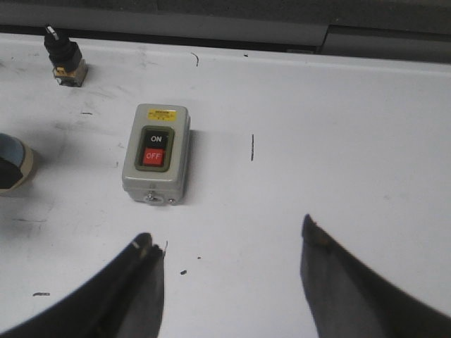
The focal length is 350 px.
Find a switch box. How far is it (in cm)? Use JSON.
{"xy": [153, 169], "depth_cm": 33.1}
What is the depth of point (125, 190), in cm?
34.6
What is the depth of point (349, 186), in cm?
38.8
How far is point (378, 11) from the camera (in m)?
0.421
